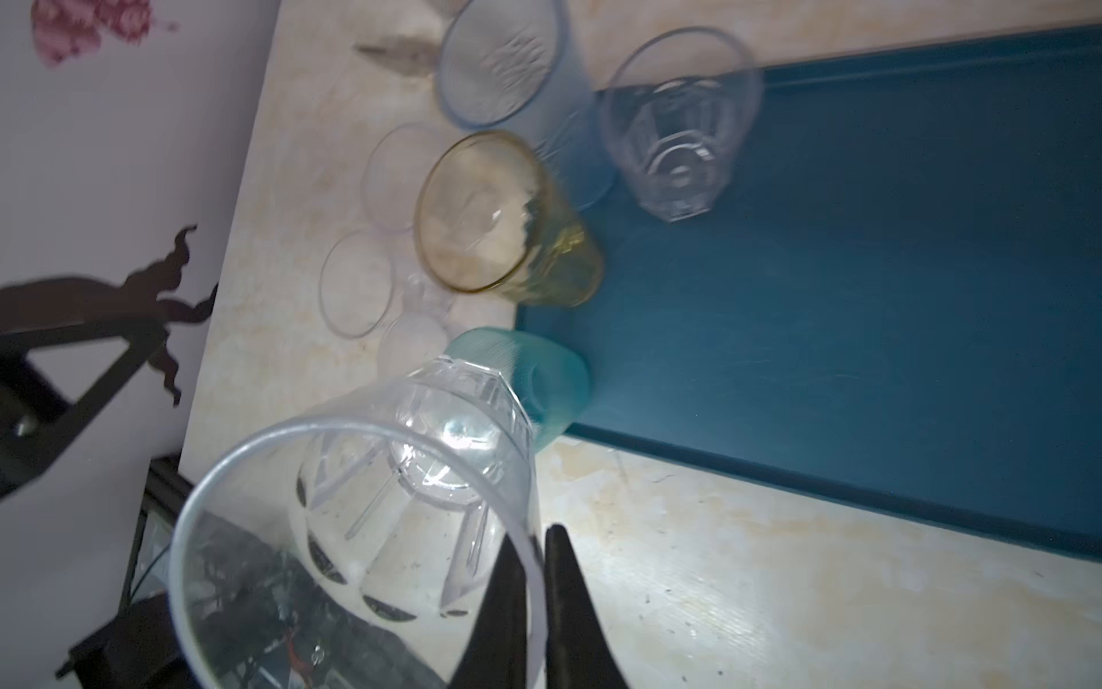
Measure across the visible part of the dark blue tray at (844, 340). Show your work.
Actual size ≈ 28.0 cm
Edges: (809, 62), (809, 493)
Size in the image = 493 − 62 = 431 px
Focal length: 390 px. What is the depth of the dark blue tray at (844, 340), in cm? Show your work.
Distance = focal length × actual size ÷ size in the image = 390 × 28.0 ÷ 431 = 25.3 cm
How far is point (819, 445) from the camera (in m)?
0.254
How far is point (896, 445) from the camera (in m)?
0.239
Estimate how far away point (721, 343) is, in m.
0.281
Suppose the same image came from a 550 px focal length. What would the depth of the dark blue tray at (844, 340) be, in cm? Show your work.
Distance = focal length × actual size ÷ size in the image = 550 × 28.0 ÷ 431 = 35.7 cm
